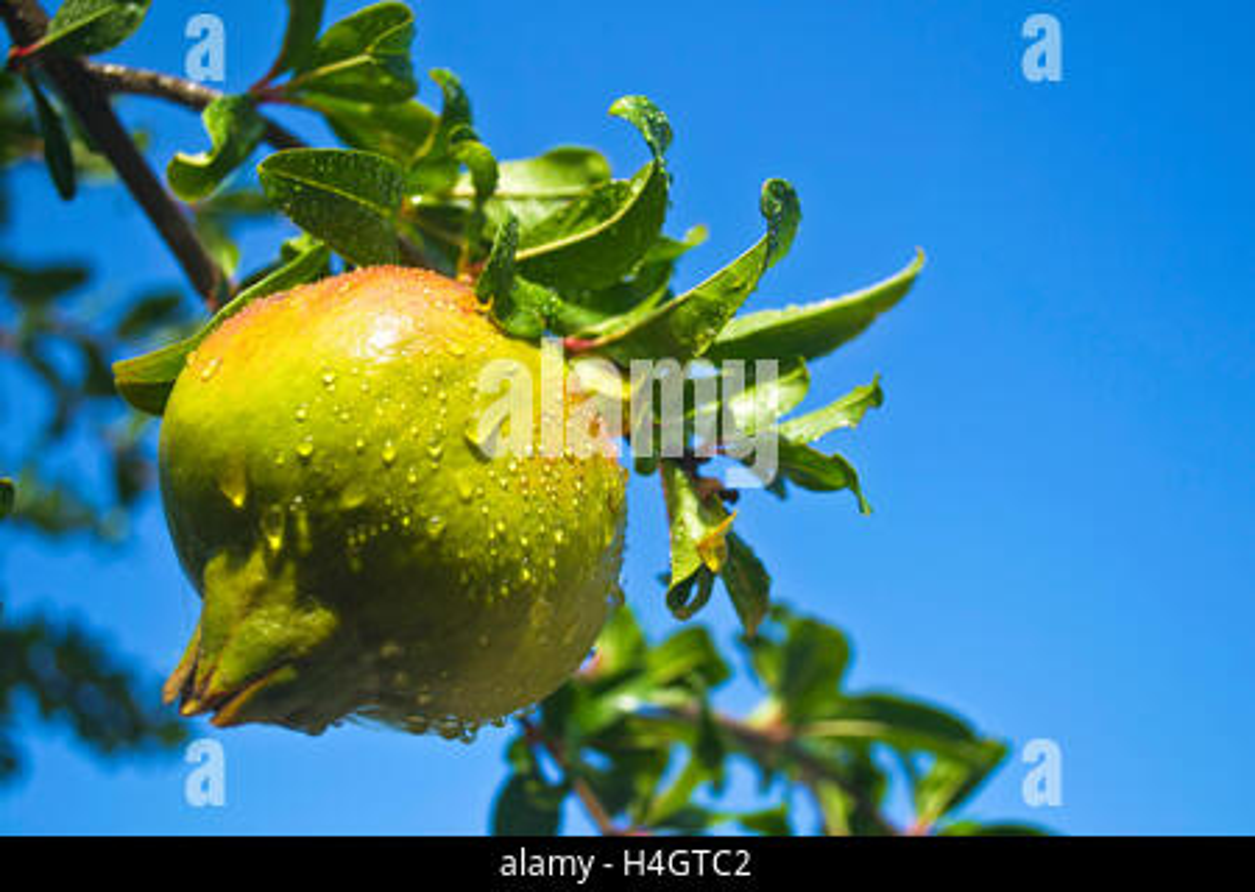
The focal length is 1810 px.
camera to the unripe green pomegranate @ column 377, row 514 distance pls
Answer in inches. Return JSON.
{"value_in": 10.3}

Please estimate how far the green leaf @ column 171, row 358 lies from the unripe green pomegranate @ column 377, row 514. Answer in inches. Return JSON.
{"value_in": 2.1}

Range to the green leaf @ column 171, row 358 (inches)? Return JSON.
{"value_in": 11.4}

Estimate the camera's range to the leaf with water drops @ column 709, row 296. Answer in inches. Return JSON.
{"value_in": 11.5}

